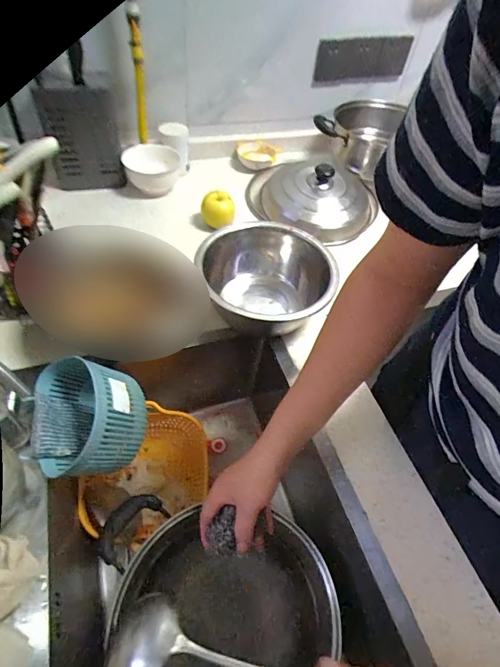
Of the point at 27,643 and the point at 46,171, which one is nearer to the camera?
the point at 27,643

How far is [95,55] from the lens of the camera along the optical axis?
2.247 ft

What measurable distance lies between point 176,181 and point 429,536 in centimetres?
84.1

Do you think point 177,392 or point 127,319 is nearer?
point 127,319

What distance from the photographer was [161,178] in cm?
85.1

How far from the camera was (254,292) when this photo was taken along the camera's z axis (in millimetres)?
712

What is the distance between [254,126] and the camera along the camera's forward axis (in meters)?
0.957

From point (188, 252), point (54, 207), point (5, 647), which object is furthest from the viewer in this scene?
point (188, 252)

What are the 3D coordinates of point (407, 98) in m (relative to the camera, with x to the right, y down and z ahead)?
(0.423, -0.631, 1.014)

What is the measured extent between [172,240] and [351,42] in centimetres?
62.9

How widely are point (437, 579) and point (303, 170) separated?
29.55 inches

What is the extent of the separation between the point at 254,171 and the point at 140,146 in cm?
28.0

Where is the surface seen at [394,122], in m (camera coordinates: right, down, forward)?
(0.387, -0.563, 1.008)

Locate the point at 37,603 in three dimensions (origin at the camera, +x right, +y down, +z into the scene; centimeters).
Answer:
(-22.4, 28.5, 39.9)

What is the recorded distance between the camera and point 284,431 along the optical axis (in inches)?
17.20

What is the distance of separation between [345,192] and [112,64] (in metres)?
0.514

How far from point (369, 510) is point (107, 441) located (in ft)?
1.138

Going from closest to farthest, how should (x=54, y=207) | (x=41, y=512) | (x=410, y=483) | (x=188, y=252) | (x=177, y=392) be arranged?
1. (x=41, y=512)
2. (x=410, y=483)
3. (x=177, y=392)
4. (x=54, y=207)
5. (x=188, y=252)

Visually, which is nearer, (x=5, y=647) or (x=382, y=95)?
(x=5, y=647)

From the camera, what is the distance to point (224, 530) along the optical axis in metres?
0.442

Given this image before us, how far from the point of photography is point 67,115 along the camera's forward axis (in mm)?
749

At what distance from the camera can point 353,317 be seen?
16.75 inches

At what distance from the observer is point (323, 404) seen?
43.9cm
